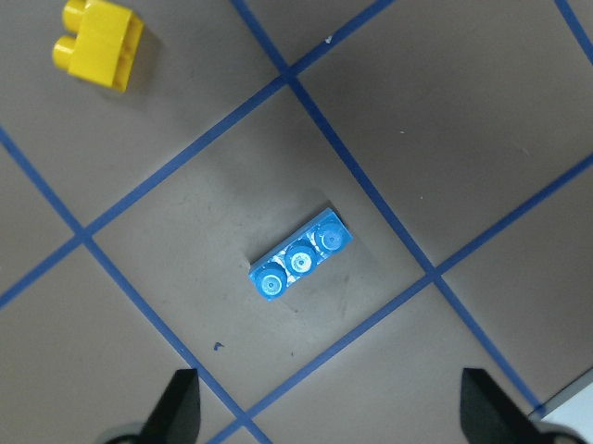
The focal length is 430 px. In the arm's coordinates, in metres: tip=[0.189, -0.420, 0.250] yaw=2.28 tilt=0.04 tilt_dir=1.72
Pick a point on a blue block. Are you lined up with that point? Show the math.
Blue block: at (324, 236)
Going straight down, the gripper lands at: (304, 255)
Error right in the picture ≈ 0.018 m
Error up in the picture ≈ 0.018 m
Picture right, in the arm's axes = (cos(yaw), sin(yaw)) = (cos(2.28), sin(2.28)) = (-0.651, 0.759)
Picture up, in the arm's axes = (-sin(yaw), cos(yaw)) = (-0.759, -0.651)
Move = error right × picture right + error up × picture up = 0.018 × (-0.651, 0.759) + 0.018 × (-0.759, -0.651) = (-0.025, 0.002) m
New position = tip + move = (0.189, -0.420) + (-0.025, 0.002) = (0.164, -0.418) m
Length of the move = √((-0.025)² + 0.002²) = 0.025 m
Lined up (within 0.02 m)? 0.025 ≥ 0.02, so no
